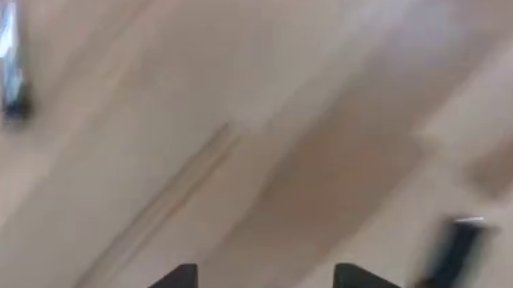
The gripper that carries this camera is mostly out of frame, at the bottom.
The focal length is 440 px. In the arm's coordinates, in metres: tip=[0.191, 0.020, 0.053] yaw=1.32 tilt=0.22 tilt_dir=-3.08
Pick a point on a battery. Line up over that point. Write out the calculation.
Battery: pixel (453, 254)
Going straight down, the gripper lands at: (270, 230)
Gap right in the picture ≈ 0.074 m
Gap up in the picture ≈ -0.010 m
Picture right, in the arm's axes = (cos(yaw), sin(yaw)) = (cos(1.32), sin(1.32)) = (0.248, 0.969)
Picture up, in the arm's axes = (-sin(yaw), cos(yaw)) = (-0.969, 0.248)
Move = gap right × picture right + gap up × picture up = 0.074 × (0.248, 0.969) + (-0.010) × (-0.969, 0.248) = (0.028, 0.069) m
Goal = tip + move = (0.191, 0.020) + (0.028, 0.069) = (0.219, 0.089) m
Distance to move = √(0.028² + 0.069²) = 0.074 m
Already lined up (within 0.02 m)? 0.074 ≥ 0.02, so no
